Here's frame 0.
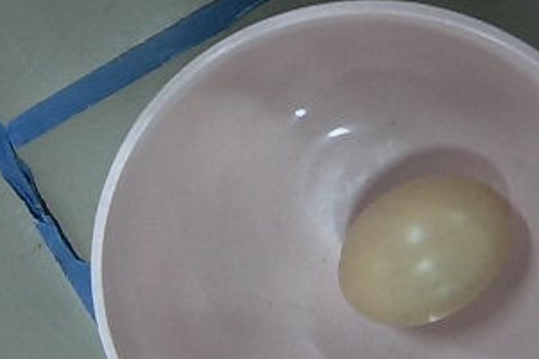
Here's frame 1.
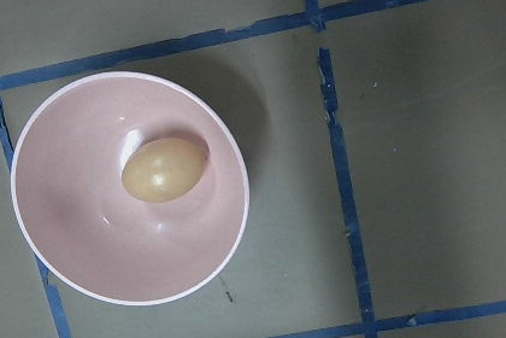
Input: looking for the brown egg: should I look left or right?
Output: left
